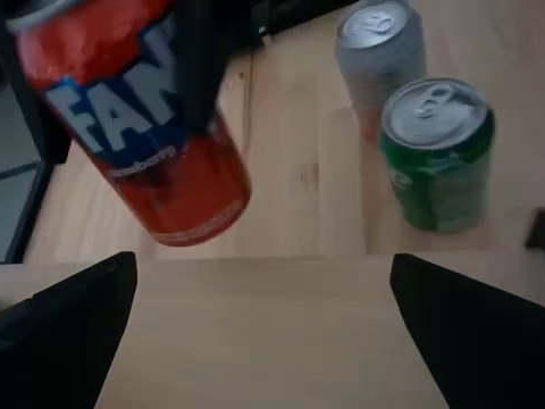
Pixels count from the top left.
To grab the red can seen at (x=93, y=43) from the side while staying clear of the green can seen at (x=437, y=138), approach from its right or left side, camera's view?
left

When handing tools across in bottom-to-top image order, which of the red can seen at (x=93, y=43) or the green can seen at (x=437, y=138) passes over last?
the red can

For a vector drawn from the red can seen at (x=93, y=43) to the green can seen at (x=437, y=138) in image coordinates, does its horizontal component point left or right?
right

